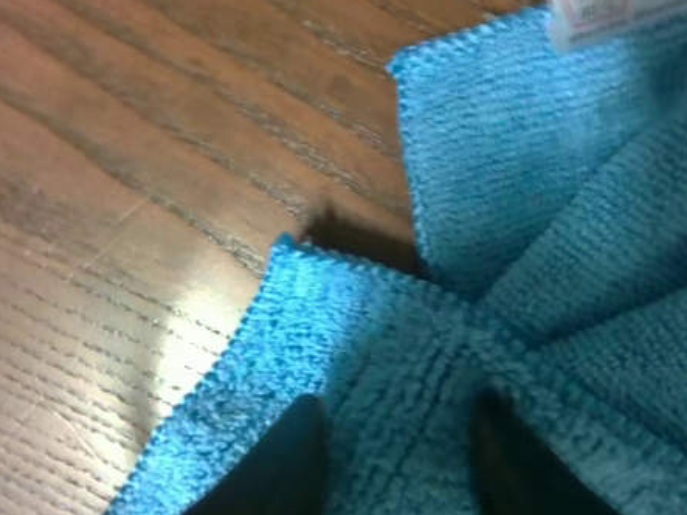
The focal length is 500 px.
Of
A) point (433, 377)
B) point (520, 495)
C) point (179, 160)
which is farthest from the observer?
point (179, 160)

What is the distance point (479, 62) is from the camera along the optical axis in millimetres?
95

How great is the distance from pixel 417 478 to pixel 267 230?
2.28 inches

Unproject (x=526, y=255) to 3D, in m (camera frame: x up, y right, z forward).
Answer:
(0.000, 0.035, 0.093)

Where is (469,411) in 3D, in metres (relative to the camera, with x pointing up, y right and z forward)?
(-0.028, 0.023, 0.089)

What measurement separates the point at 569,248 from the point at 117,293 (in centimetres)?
9.7

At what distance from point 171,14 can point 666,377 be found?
4.75 inches

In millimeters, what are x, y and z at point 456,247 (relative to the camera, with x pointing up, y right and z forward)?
(2, 23, 98)

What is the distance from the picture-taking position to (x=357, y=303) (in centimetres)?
9.7

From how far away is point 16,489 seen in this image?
12.7 centimetres

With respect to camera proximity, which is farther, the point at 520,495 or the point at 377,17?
the point at 377,17

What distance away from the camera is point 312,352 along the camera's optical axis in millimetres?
99

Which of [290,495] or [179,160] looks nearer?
[290,495]

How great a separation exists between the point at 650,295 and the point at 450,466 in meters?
0.05

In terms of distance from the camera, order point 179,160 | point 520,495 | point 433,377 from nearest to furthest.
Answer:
1. point 520,495
2. point 433,377
3. point 179,160

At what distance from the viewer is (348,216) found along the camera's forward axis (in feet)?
0.35

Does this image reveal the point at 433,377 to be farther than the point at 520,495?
Yes

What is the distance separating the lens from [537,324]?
3.63 inches

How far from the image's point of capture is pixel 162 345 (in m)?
0.12

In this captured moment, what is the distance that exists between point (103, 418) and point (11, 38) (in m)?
0.09

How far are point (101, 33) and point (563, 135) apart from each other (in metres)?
0.10

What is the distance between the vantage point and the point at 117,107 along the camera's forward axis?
0.11 metres

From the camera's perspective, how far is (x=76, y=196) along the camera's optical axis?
0.378ft
